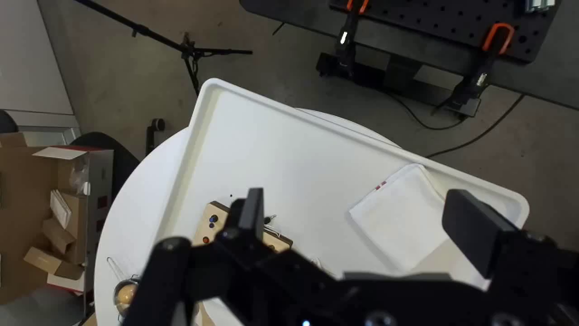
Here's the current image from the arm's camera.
[request] i need the depth for the board at (203, 230)
A rough figure will do. Write numbers in words.
[reply] Seventy-one centimetres.
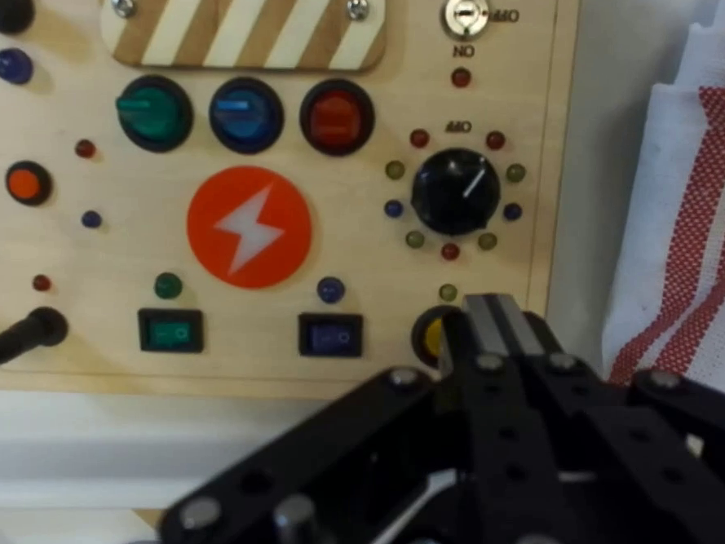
[request] i need the depth for the board at (245, 328)
A rough figure will do. Write numbers in words.
[reply] Twenty centimetres.
